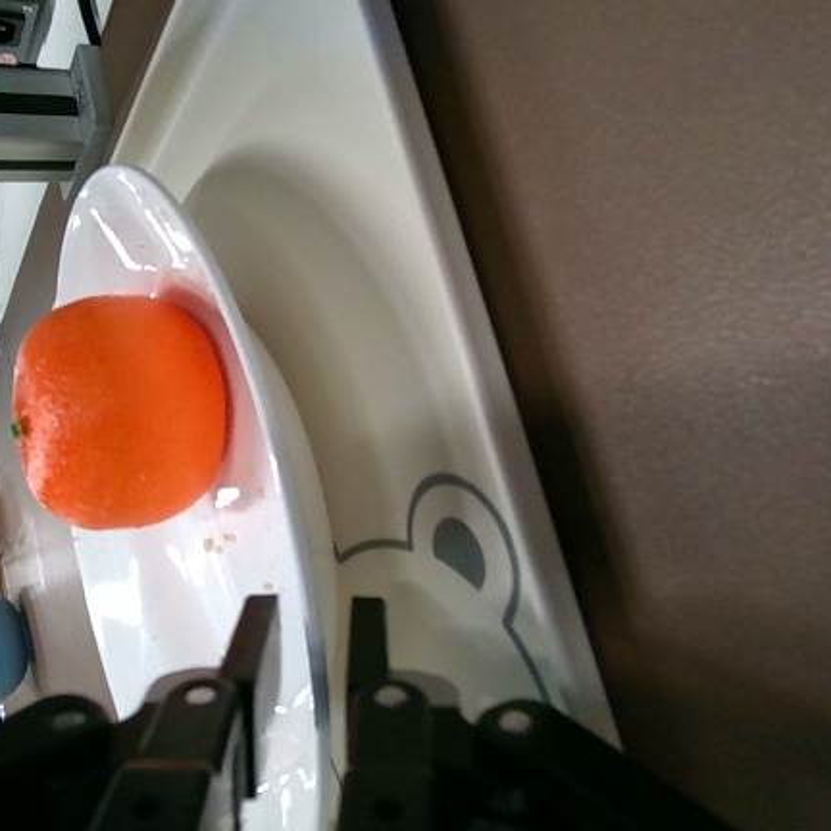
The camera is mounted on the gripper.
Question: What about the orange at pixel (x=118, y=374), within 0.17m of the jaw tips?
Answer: yes

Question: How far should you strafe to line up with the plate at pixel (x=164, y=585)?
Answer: 6.3cm to the left

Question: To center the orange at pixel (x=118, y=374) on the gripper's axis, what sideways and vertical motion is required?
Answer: 5.5cm to the left; 5.5cm up

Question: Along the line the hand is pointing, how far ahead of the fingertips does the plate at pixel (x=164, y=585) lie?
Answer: 11.2cm

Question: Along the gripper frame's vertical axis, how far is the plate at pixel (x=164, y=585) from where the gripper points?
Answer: 3.3cm down

